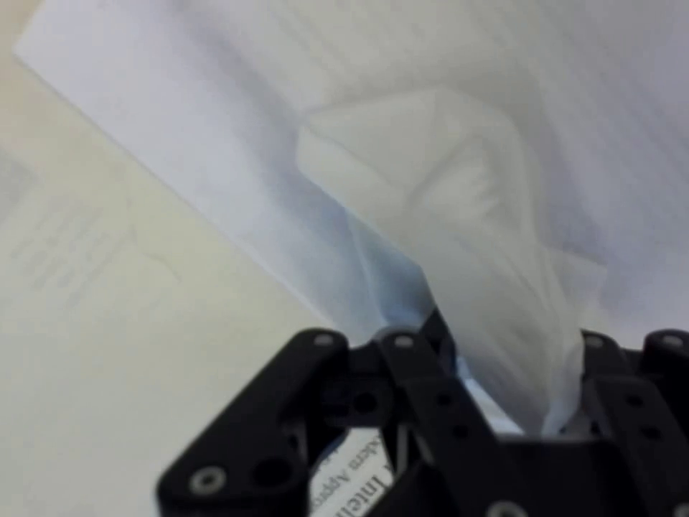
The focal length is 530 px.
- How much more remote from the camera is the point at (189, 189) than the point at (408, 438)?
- 6.3 cm
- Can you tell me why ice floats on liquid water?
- Ice floats because water expands as it freezes, making ice less dense than liquid water.
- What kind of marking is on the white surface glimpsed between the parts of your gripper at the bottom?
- Printed black text
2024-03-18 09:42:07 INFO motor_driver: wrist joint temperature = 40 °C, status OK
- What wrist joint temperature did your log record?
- 40 °C
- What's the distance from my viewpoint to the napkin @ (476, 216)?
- 13.7 cm
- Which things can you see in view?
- I can see my black gripper, a crumpled white tissue-like item, and pale papers with printing on them.
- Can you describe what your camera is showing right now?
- My black gripper is holding a crumpled, thin white sheet of soft material above some pale, paper-like surfaces with faint print.
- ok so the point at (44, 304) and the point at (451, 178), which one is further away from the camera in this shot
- the point at (44, 304)
